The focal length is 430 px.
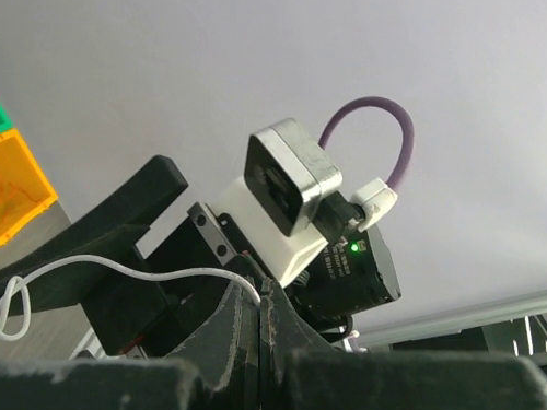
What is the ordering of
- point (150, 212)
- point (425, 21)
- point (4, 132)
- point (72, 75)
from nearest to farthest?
1. point (150, 212)
2. point (4, 132)
3. point (425, 21)
4. point (72, 75)

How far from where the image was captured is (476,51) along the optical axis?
0.658m

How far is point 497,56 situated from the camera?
65.8 cm

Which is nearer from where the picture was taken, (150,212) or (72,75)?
(150,212)

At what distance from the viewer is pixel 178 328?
0.224 metres

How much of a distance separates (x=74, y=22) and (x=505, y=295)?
0.911 meters

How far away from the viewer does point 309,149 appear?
0.636ft

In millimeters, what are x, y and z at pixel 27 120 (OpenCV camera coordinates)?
(-441, -151, 765)

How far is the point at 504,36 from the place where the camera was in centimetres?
64.6

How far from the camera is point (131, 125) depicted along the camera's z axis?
0.754 metres

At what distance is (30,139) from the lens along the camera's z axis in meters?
0.779

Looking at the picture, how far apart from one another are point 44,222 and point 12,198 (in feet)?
0.293

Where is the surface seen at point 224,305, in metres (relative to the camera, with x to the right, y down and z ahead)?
(-0.012, 0.025, 0.106)

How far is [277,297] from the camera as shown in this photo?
0.112 m

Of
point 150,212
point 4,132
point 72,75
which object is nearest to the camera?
point 150,212

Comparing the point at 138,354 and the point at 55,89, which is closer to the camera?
the point at 138,354

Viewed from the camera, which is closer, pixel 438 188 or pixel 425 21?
pixel 425 21

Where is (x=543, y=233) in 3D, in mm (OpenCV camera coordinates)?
(482, 51, 768)

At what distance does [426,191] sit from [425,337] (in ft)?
1.012

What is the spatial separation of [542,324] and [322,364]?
3.829 metres

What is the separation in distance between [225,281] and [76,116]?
0.665m

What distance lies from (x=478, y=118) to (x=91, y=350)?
2.504 feet

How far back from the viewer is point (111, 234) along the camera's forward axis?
0.673 feet
